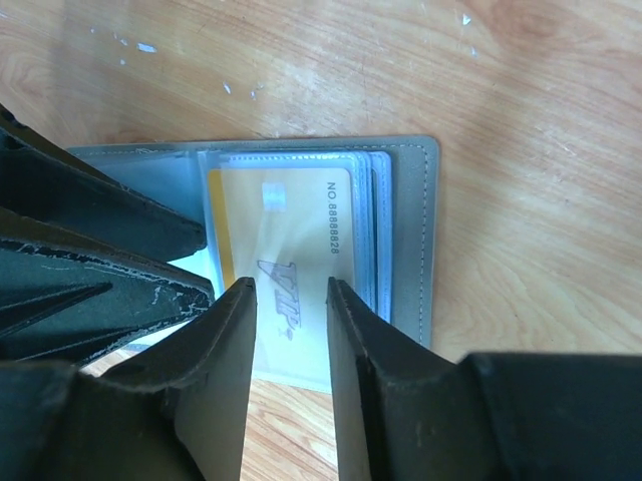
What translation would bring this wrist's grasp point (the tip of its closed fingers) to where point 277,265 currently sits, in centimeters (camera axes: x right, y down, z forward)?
(0.0, -0.8, 0.9)

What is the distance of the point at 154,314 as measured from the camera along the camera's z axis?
5.50 inches

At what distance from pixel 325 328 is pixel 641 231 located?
4.11 inches

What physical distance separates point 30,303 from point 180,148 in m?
0.08

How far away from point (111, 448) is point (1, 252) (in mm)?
96

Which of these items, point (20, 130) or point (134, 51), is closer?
point (20, 130)

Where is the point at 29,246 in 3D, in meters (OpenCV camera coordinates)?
(-0.076, 0.001, 0.107)

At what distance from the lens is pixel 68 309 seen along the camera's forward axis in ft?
0.41

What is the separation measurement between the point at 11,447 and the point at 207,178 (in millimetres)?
135

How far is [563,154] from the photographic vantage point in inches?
5.13

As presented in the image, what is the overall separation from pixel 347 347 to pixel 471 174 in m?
0.08

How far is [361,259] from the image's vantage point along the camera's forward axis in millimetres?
149

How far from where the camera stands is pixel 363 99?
142 mm

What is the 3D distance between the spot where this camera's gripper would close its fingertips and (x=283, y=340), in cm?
3.0

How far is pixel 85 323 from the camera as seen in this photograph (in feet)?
0.43

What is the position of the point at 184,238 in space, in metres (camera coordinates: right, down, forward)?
(-0.054, -0.001, 0.167)

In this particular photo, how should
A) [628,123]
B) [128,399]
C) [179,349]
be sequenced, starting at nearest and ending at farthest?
1. [128,399]
2. [179,349]
3. [628,123]

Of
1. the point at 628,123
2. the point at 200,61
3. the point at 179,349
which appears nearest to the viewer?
the point at 179,349

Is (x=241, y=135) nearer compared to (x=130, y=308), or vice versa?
(x=130, y=308)

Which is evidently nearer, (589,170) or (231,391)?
(231,391)

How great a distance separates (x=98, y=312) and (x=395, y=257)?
100 millimetres

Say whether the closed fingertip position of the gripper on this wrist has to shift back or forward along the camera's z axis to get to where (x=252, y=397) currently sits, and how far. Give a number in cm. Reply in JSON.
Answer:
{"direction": "forward", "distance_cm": 5.7}

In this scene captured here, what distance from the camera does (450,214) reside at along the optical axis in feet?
0.48

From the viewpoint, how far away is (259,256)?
15.9 cm

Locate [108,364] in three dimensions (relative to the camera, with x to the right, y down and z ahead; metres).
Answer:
(-0.118, 0.069, 0.231)

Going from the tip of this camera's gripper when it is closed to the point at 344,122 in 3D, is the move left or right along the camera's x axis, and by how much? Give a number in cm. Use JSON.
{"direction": "right", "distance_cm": 2.4}

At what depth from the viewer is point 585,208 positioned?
13.3 cm
